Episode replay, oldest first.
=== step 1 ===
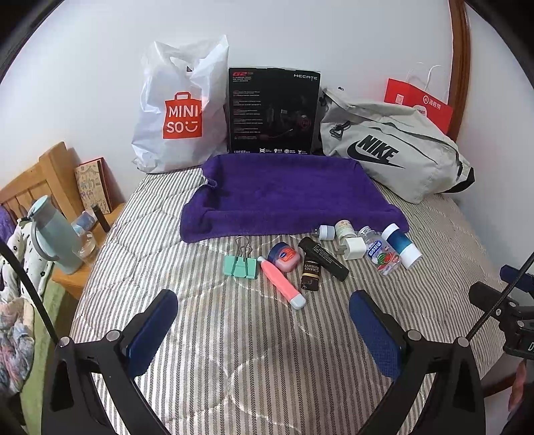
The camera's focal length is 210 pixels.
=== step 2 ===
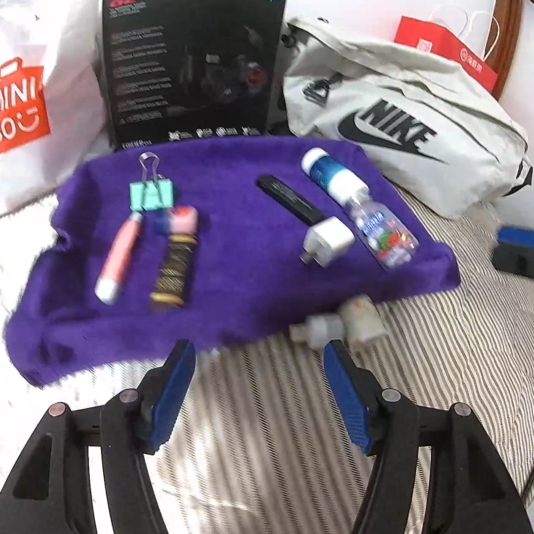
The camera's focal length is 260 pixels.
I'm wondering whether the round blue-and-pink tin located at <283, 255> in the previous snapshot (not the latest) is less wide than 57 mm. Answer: Yes
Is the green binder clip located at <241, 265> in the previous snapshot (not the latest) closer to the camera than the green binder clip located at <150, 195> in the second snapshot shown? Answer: No
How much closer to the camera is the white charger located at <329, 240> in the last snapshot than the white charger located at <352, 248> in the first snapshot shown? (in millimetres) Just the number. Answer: 74
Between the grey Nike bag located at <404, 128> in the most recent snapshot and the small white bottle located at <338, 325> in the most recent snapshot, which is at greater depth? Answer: grey Nike bag
